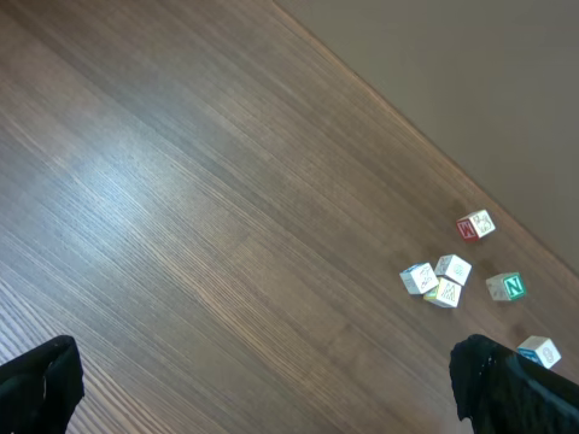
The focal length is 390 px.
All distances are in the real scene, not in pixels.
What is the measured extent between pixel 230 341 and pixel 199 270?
90 mm

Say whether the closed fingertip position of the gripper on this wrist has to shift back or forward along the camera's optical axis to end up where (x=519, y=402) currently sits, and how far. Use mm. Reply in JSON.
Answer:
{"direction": "back", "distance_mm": 19}

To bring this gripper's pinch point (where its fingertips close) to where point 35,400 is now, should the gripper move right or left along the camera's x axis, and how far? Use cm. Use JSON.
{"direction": "left", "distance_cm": 4.6}

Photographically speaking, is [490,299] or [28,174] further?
[490,299]

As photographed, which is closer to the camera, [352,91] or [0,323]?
[0,323]

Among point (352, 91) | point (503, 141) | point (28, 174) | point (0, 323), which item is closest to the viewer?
point (0, 323)

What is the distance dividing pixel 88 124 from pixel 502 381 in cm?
50.4

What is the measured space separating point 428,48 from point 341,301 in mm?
334

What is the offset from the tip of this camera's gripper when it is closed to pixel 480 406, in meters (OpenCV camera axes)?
(0.048, 0.009, -0.006)

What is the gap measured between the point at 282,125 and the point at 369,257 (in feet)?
0.69

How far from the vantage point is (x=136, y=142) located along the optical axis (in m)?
0.48

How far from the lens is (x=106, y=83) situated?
48.4 cm

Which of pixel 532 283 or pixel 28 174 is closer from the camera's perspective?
pixel 28 174

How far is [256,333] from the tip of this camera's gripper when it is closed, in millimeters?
381

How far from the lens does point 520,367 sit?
0.252ft

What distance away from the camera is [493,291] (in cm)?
54.7

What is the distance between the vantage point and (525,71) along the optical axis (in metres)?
0.45

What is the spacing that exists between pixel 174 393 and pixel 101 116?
0.34 m

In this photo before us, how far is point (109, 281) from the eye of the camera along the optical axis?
1.422ft

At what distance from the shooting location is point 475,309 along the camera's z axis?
0.54 m

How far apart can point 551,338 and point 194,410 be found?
0.49 m

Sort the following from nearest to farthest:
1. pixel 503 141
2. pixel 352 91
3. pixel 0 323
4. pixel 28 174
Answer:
pixel 0 323, pixel 28 174, pixel 503 141, pixel 352 91

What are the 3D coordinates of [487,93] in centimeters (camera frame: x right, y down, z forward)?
(24.3, -15.2, 48.7)

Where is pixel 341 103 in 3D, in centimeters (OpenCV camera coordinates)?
(7.4, -16.2, 56.1)

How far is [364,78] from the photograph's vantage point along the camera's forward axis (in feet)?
1.90

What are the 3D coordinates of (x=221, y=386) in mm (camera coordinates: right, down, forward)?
(-77, 191, 438)

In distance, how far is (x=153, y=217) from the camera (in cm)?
46.2
